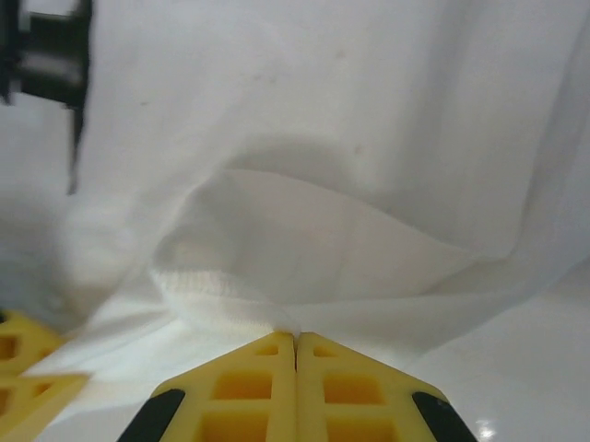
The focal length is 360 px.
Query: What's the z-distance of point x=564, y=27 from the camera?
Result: It's about 4.2 inches away.
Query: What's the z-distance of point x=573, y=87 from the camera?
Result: It's about 4.3 inches away.
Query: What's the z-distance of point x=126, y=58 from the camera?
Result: It's about 6.1 inches away.
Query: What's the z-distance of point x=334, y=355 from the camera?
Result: It's about 3.0 inches away.
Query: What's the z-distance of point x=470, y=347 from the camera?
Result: It's about 4.9 inches away.
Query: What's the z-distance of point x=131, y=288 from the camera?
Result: It's about 6.0 inches away.
